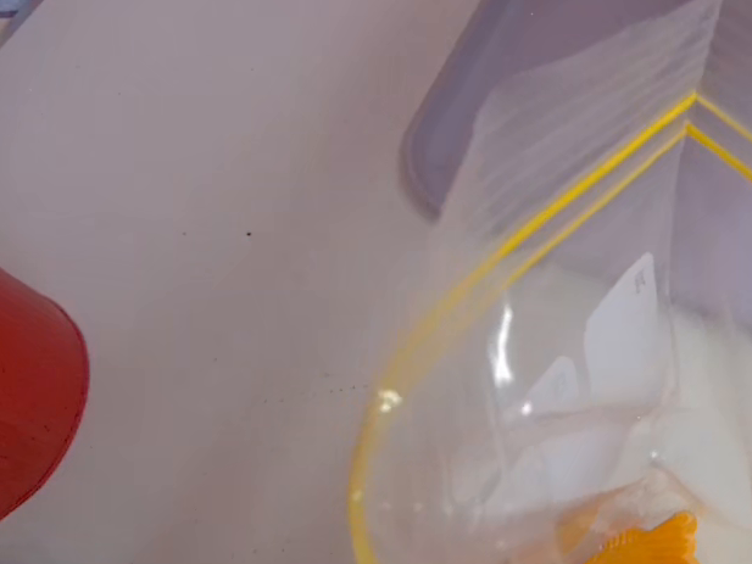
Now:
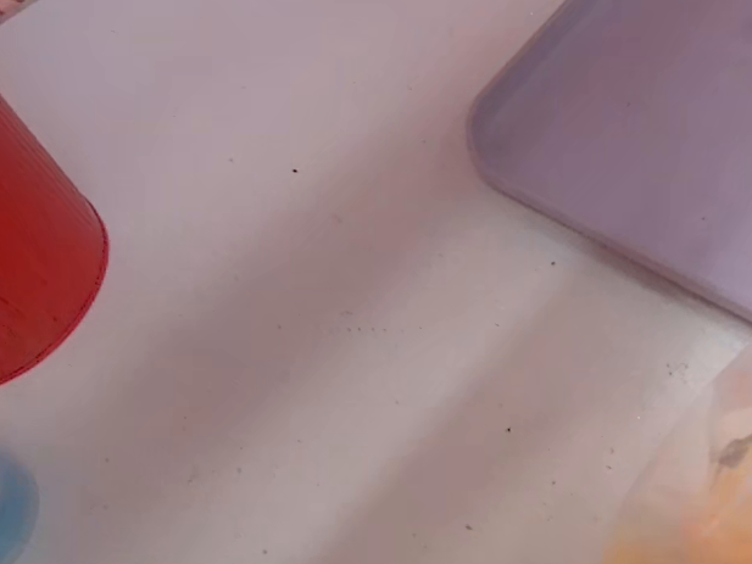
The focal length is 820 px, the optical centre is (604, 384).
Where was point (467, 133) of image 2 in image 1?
[408, 163]
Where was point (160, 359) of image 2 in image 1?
[159, 454]
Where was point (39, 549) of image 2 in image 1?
out of view
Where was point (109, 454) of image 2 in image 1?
[131, 558]
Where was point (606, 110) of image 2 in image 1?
[543, 108]
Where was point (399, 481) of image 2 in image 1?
[405, 536]
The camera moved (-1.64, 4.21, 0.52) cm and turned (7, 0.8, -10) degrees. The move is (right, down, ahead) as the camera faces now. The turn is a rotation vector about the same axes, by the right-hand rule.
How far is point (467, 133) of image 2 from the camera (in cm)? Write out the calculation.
Match in image 1: (408, 163)
Lens distortion: small, but non-square pixels can throw off triangulation
Estimated depth ≈ 36.2 cm
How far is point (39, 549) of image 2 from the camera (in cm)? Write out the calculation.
Match in image 1: out of view, so can't triangulate
Estimated depth ≈ 27.7 cm
